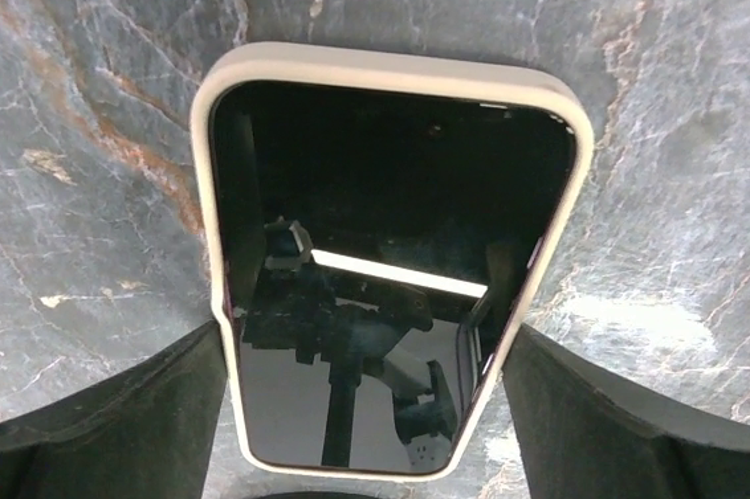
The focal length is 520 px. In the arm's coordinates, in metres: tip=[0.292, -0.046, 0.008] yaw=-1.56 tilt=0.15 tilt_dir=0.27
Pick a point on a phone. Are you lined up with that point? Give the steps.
Phone: at (387, 195)
Going straight down, the gripper lands at: (364, 328)
Offset right in the image ≈ 0.006 m
Offset up in the image ≈ 0.052 m
Image right, in the arm's axes = (cos(yaw), sin(yaw)) = (cos(-1.56), sin(-1.56)) = (0.011, -1.000)
Image up, in the arm's axes = (-sin(yaw), cos(yaw)) = (1.000, 0.011)
Move = offset right · image right + offset up · image up = 0.006 · (0.011, -1.000) + 0.052 · (1.000, 0.011) = (0.052, -0.005) m
Goal = tip + move = (0.292, -0.046) + (0.052, -0.005) = (0.344, -0.051) m
Length of the move = √(0.052² + (-0.005)²) = 0.052 m
Lined up (within 0.02 m)? 0.052 ≥ 0.02, so no
